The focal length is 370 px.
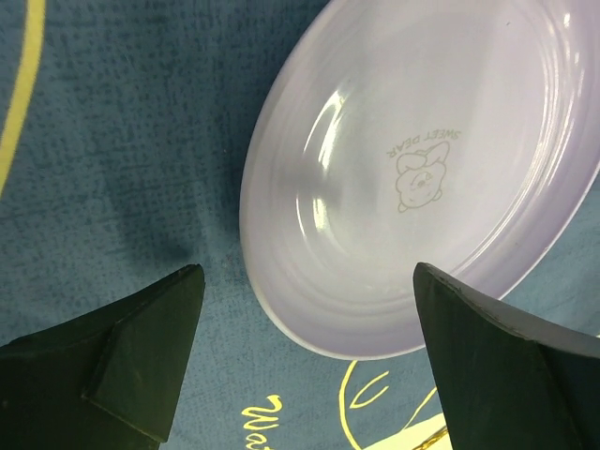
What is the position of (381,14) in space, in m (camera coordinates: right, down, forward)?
(0.028, -0.077, 0.133)

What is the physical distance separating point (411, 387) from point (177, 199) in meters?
0.25

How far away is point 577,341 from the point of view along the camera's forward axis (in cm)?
7.2

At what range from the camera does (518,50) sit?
6.51 inches

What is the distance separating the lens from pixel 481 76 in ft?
0.54

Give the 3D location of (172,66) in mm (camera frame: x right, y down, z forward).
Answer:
(-42, -50, 115)

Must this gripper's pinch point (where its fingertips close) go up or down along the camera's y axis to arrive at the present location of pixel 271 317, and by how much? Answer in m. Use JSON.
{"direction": "down", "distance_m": 0.019}

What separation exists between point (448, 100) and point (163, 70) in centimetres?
12.1

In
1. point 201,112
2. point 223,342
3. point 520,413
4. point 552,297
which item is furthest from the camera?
point 552,297

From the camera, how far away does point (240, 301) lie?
175 mm

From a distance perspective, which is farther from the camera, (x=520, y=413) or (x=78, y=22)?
(x=78, y=22)

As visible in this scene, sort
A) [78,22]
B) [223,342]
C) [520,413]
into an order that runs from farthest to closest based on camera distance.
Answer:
[223,342] > [78,22] > [520,413]

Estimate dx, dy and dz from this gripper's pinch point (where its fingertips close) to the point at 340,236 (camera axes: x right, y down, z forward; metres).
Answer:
(0.017, -0.014, 0.030)

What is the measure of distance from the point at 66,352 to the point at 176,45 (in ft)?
0.30

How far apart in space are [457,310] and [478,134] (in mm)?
113

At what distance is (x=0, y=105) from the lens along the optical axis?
0.339 feet

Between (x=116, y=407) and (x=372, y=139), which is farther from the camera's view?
(x=372, y=139)

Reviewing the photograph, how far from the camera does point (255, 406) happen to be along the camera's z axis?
0.22 meters

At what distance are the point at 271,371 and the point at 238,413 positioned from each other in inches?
1.48

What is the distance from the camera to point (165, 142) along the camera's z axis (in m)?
0.12

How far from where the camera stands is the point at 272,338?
19.6 cm

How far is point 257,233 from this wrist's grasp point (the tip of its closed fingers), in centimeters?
2.6

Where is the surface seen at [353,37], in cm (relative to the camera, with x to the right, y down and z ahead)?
(1.8, -6.9, 13.3)

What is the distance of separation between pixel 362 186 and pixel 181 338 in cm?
10.0

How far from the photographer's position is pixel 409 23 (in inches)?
5.47

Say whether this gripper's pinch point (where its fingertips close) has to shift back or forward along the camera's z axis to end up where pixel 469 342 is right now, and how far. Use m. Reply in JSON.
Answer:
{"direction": "back", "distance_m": 0.052}

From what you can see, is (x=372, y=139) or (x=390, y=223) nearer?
(x=372, y=139)
